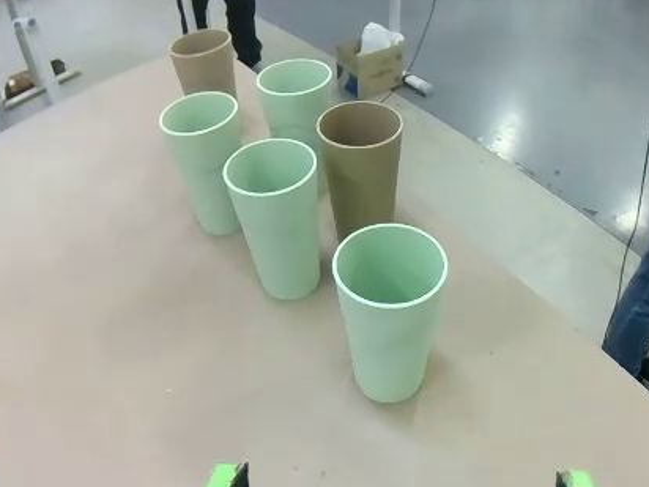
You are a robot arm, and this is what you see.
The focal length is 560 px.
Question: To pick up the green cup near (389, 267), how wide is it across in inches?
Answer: 3.0 in

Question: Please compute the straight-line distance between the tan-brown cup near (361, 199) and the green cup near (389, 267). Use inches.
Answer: 5.1 in

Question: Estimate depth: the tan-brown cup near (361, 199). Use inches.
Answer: 23.1 in

